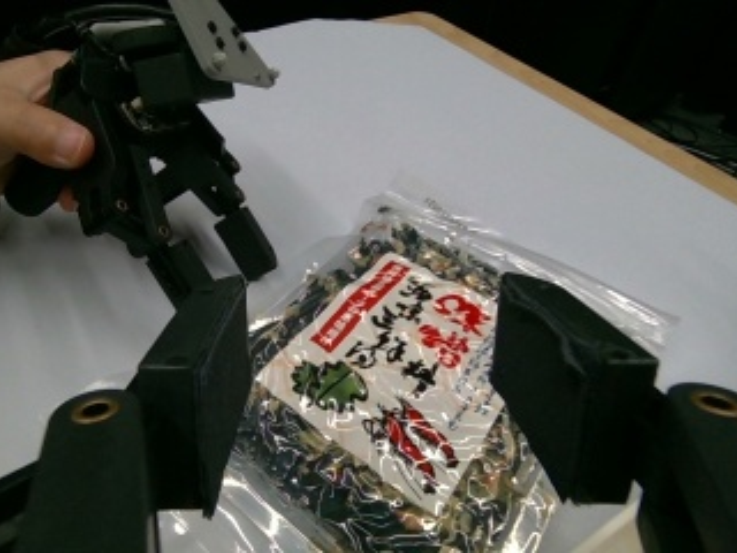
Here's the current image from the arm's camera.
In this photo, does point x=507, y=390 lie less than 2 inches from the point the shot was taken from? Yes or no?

No

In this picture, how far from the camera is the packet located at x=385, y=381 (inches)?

9 inches

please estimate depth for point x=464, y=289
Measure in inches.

11 inches

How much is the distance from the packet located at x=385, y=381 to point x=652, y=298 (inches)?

7 inches

